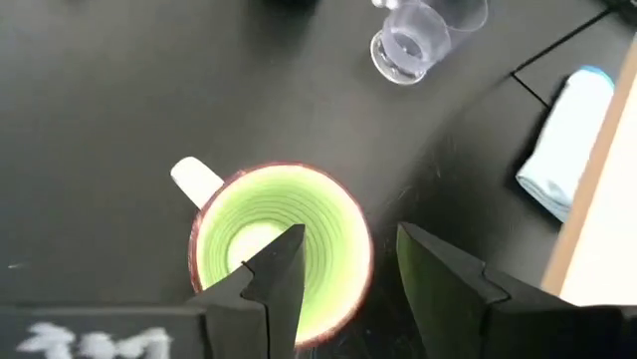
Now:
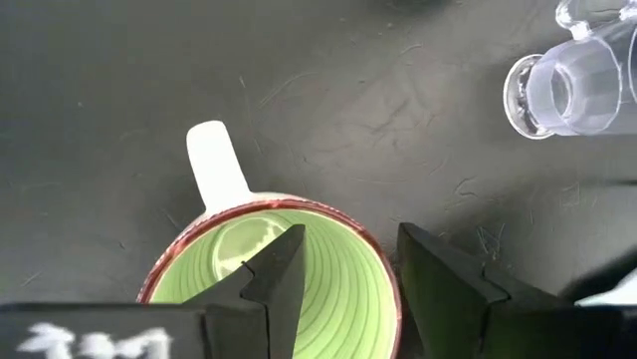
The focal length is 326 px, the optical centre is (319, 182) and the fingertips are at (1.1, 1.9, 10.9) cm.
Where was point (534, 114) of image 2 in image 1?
[404, 66]
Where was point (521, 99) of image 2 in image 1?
[389, 63]
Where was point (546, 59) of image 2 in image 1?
[386, 30]
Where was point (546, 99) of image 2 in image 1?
[404, 55]
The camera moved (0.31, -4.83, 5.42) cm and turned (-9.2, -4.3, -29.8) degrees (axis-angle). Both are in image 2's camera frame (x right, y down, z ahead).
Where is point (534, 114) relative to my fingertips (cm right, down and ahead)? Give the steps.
Same point in image 1: (404, 66)
Lens distortion: small
Corrected for the turn = (404, 66) rotated by (9.2, 4.3, 29.8) degrees = (501, 72)
Parallax in y = 72 - 114 = -42 px
Pixels from centre = 72 - 182 = -110 px
Depth = (focal length * move down - pixels from centre * move ahead) / parallax = (326 * (-4.83) - (-110) * 5.42) / (-42) = (-1574.58 - (-596.2)) / (-42) = -978.38 / (-42) = 23.3 cm
Right of the camera ~ 15.6 cm
Down from the camera ~ -4.9 cm
Offset = (right, down, depth) - fingertips = (15.6, -4.9, 23.3) - (1.1, 1.9, 10.9) = (14.5, -6.8, 12.4) cm
Would the fingertips close on that exact spot? no
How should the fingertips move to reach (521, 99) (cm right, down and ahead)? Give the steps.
Same point in image 1: (389, 63)
Lens distortion: small
Corrected for the turn = (389, 63) rotated by (9.2, 4.3, 29.8) degrees = (489, 61)
Parallax in y = 61 - 99 = -38 px
Pixels from centre = 61 - 182 = -121 px
Depth = (focal length * move down - pixels from centre * move ahead) / parallax = (326 * (-4.83) - (-121) * 5.42) / (-38) = (-1574.58 - (-655.82)) / (-38) = -918.76 / (-38) = 24.2 cm
Right of the camera = (x - centre x) * depth / focal length = (521 - 319) * 24.2 / 326 = 15.0 cm
Down from the camera = (y - centre y) * depth / focal length = (99 - 182) * 24.2 / 326 = -6.2 cm
Offset = (right, down, depth) - fingertips = (15.0, -6.2, 24.2) - (1.1, 1.9, 10.9) = (13.9, -8.1, 13.3) cm
Would the fingertips close on that exact spot? no
